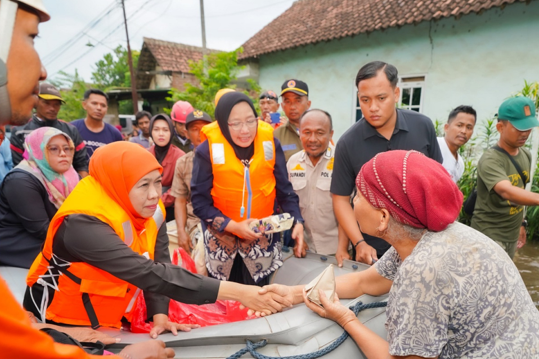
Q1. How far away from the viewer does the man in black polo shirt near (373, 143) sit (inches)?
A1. 79 in

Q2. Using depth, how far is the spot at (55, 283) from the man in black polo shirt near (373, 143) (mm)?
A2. 1377 mm

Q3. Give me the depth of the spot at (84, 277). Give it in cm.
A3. 143 cm

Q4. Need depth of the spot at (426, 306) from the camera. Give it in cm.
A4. 107 cm

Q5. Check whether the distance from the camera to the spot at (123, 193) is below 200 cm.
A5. Yes

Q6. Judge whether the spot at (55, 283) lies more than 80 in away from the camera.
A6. No

